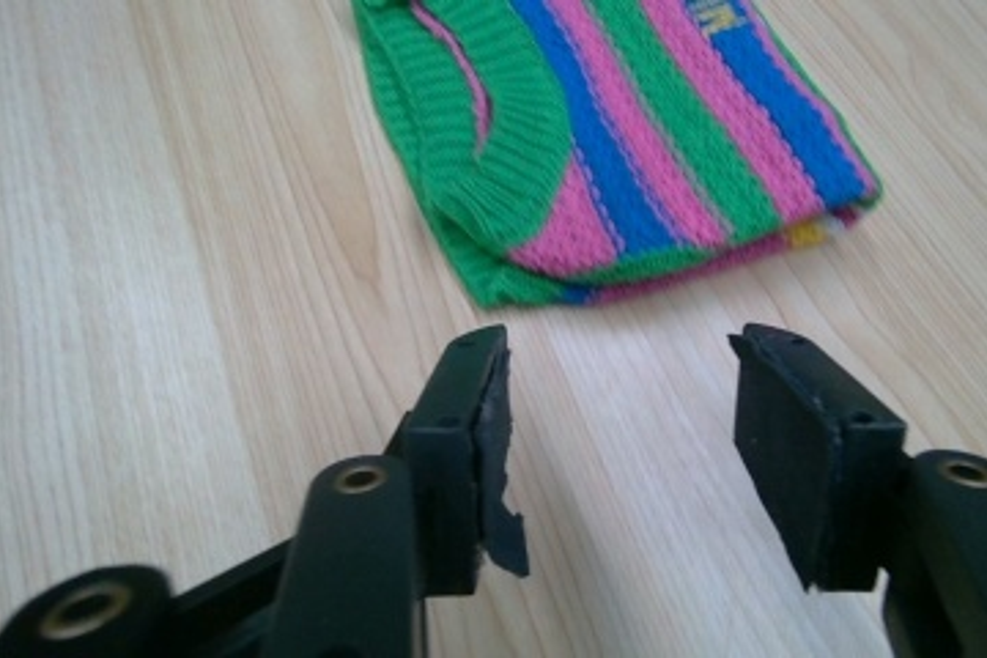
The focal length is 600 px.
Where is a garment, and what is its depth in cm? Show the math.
Pixel: (629, 154)
Edges: (398, 153), (859, 153)
Size in pixels = 859 - 398 = 461 px
Actual size ~ 13.6 cm
Distance from the camera = focal length * actual size / size in pixels = 600 * 13.6 / 461 = 17.7 cm
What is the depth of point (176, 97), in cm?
17.3
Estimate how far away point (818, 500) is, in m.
0.07
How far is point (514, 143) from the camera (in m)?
0.17
